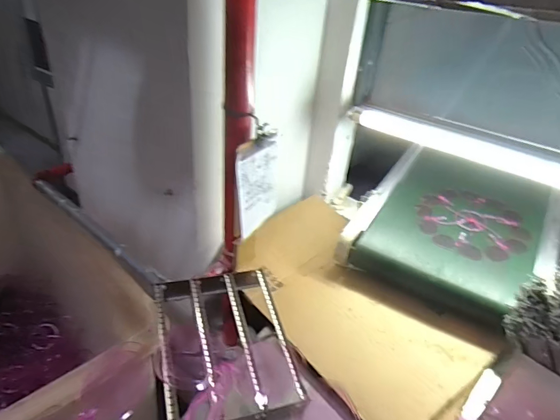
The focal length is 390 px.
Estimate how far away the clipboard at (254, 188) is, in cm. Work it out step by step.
Edges: (258, 125), (258, 226)
Physical span ~ 21.7 cm
Span in the image = 226 - 125 = 101 px
Distance from the camera = focal length * physical span / span in the image = 390 * 21.7 / 101 = 83.8 cm
